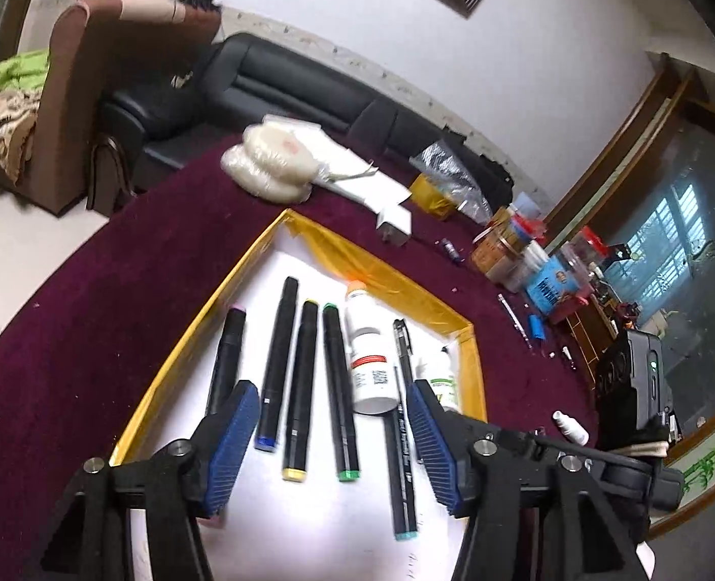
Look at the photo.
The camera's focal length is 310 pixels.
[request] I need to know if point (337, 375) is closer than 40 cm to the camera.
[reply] yep
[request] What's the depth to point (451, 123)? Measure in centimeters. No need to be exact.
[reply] 154 cm
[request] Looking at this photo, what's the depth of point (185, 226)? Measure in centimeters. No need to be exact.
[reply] 24 cm
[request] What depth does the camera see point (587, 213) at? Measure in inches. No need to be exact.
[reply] 55 in
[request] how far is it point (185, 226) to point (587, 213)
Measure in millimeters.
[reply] 1907 mm
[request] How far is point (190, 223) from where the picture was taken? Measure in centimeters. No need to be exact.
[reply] 25 cm
